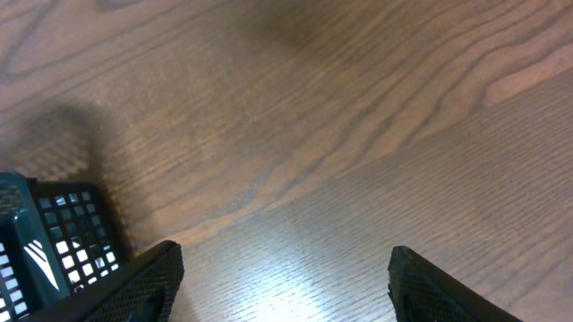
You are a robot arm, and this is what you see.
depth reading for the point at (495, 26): 25.3 cm
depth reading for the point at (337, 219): 27.0 cm
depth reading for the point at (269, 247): 27.7 cm
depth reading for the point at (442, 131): 25.9 cm
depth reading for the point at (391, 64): 26.2 cm
